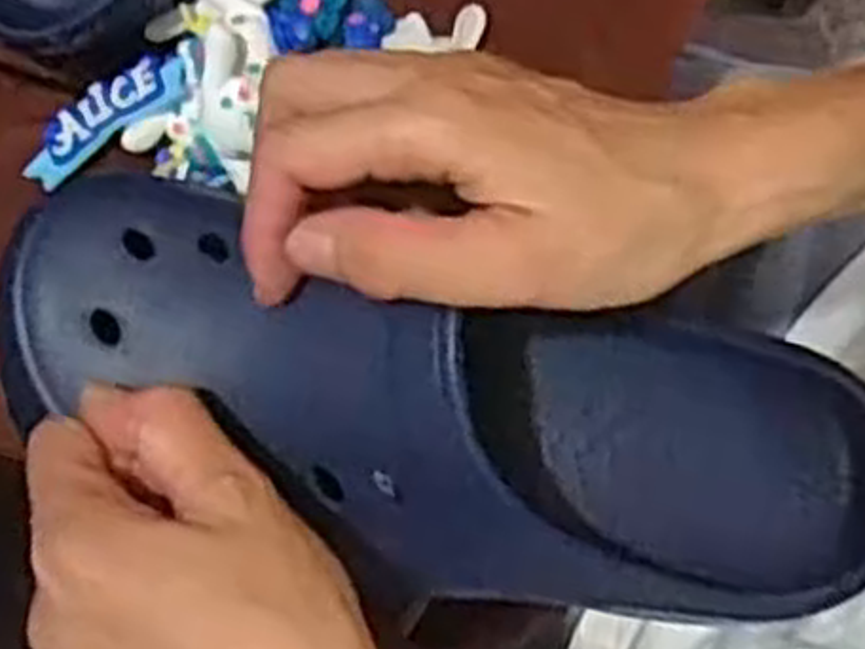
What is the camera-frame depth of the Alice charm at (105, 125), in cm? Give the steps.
Edge pixels: (23, 173), (187, 65)
Real size across the view: about 6.5 cm
Size in pixels = sqrt((187 - 23)^2 + (173 - 65)^2) = 196 px
Focal length: about 1410 px
Distance from the camera = focal length * real size / size in pixels = 1410 * 6.5 / 196 = 46.8 cm
